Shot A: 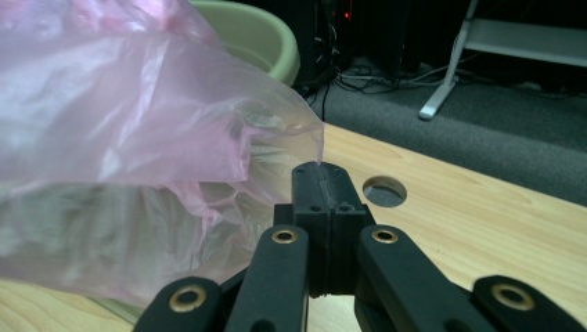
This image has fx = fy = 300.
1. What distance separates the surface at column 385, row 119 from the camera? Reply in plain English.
Depth: 1.55m.
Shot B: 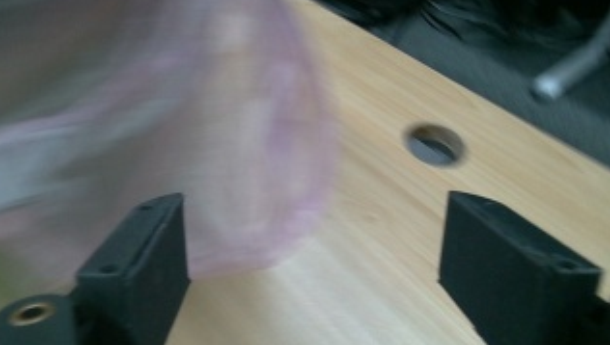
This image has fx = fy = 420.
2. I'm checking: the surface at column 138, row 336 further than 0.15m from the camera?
Nope.
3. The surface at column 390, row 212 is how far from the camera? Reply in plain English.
Estimated at 0.30m.
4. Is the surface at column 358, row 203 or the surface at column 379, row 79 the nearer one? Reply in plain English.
Pretty sure it's the surface at column 358, row 203.
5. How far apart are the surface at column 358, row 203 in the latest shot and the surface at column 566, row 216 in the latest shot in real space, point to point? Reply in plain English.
It comes to 0.15m.
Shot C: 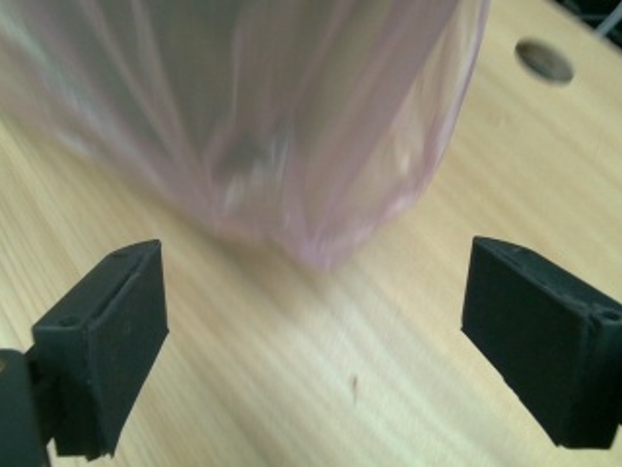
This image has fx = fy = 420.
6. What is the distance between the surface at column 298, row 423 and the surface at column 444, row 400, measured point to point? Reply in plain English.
They're about 0.07m apart.
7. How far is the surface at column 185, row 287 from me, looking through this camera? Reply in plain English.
0.18m or so.
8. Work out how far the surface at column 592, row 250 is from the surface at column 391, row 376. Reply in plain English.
About 0.15m.
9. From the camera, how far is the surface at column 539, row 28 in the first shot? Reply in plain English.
The camera is 1.39m from the surface at column 539, row 28 in the first shot.
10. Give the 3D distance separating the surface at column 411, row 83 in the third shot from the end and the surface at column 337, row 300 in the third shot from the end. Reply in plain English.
Roughly 1.79m in a straight line.
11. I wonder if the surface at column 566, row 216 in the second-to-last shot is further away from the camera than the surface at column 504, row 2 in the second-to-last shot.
Nope.
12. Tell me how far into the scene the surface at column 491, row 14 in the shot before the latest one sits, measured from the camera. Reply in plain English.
1.78m or so.
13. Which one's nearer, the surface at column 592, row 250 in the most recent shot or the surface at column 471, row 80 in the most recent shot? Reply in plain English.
The surface at column 592, row 250 in the most recent shot, I think.
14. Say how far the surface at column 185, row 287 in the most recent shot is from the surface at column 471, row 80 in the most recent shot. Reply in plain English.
Looks like 0.24m.
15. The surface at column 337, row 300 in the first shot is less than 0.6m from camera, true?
Yep.
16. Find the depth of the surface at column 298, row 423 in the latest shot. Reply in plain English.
I'd say 0.16m.
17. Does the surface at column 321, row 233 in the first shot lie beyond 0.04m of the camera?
Yep.
